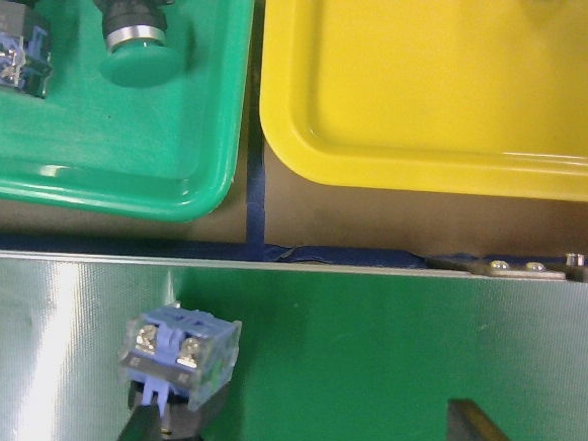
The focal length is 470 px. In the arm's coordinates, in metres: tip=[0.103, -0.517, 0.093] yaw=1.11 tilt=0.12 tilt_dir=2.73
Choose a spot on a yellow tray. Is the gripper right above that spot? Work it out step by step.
Yellow tray: pixel (416, 95)
Going straight down, the gripper lands at: (296, 386)
Gap right in the image ≈ 0.068 m
Gap up in the image ≈ 0.133 m
Image right, in the arm's axes = (cos(yaw), sin(yaw)) = (cos(1.11), sin(1.11)) = (0.445, 0.896)
Image up, in the arm's axes = (-sin(yaw), cos(yaw)) = (-0.896, 0.445)
Move = gap right × image right + gap up × image up = 0.068 × (0.445, 0.896) + 0.133 × (-0.896, 0.445) = (-0.089, 0.120) m
Target = tip + move = (0.103, -0.517) + (-0.089, 0.120) = (0.014, -0.397) m
Length of the move = √((-0.089)² + 0.120²) = 0.149 m
Lined up (within 0.02 m)? 0.149 ≥ 0.02, so no
